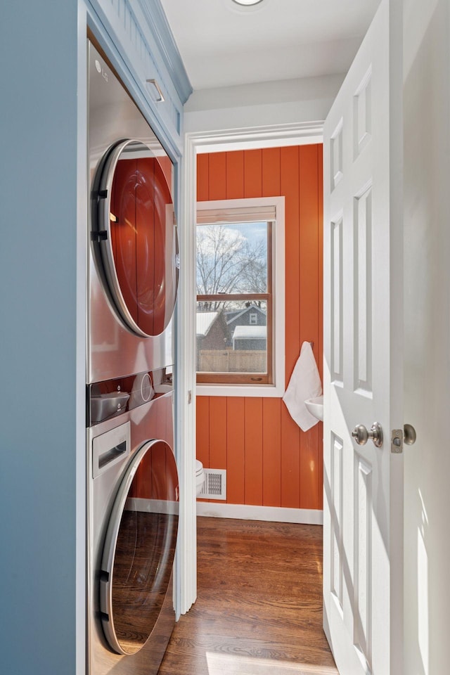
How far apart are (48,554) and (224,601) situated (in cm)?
130

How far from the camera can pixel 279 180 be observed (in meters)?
2.82

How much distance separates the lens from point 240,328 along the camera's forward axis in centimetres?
298

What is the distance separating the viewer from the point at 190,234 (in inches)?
74.5

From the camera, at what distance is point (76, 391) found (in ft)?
2.88

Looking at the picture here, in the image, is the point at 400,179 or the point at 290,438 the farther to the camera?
the point at 290,438

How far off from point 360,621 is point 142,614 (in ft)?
2.14

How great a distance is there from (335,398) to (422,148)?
0.86 metres

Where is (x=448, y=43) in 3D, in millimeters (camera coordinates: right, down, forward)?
(528, -694, 971)

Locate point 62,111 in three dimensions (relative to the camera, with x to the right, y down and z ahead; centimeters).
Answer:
(-35, -49, 89)

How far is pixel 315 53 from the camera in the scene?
163 cm

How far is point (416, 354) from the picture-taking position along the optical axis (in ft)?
3.84

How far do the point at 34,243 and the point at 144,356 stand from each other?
50 centimetres

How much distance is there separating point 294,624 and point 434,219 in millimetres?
1682

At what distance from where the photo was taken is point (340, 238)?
4.93 ft

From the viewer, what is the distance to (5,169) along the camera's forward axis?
0.93 m

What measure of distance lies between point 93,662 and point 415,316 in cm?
119

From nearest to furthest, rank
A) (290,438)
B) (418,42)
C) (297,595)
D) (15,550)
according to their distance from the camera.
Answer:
(15,550)
(418,42)
(297,595)
(290,438)

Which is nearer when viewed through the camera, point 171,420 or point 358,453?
point 358,453

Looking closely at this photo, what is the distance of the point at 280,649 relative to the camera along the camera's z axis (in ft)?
5.25

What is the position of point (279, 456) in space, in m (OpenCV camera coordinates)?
(0.37, 0.81, 2.79)

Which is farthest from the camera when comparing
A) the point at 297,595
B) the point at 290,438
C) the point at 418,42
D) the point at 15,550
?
the point at 290,438

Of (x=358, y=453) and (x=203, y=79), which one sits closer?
(x=358, y=453)
